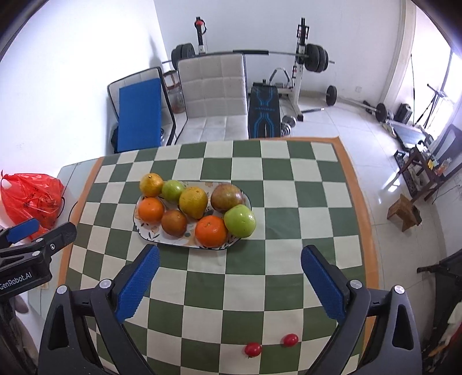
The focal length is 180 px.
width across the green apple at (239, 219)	53 millimeters
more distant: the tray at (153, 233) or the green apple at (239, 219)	the tray
